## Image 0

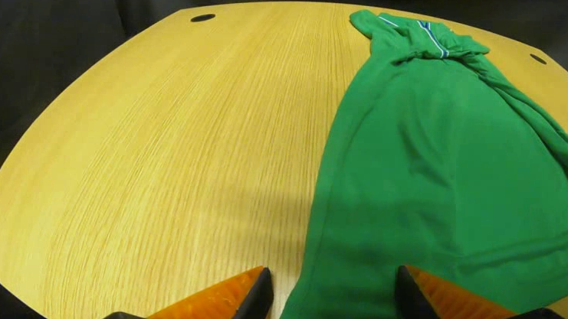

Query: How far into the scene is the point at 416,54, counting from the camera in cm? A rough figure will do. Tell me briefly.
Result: Maybe 25 centimetres.
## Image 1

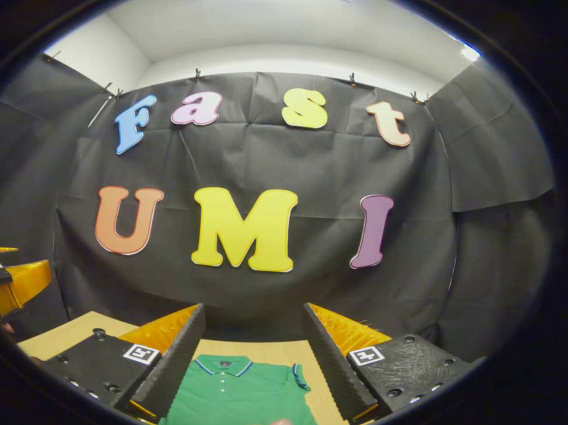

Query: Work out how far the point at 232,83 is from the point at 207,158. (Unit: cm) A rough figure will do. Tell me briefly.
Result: Approximately 51 centimetres.
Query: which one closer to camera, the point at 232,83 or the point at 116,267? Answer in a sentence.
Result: It looks like the point at 116,267 is nearer.
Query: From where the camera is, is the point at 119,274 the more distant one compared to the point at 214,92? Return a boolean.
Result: False
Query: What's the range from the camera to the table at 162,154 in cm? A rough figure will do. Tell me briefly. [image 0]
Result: 19 centimetres or so.
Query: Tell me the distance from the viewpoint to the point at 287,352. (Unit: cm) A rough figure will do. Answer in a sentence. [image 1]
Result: I'd estimate 55 centimetres.
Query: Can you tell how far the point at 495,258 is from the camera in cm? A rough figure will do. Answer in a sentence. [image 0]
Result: I'd say 10 centimetres.
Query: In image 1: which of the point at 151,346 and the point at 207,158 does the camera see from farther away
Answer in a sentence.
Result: The point at 207,158 is farther.
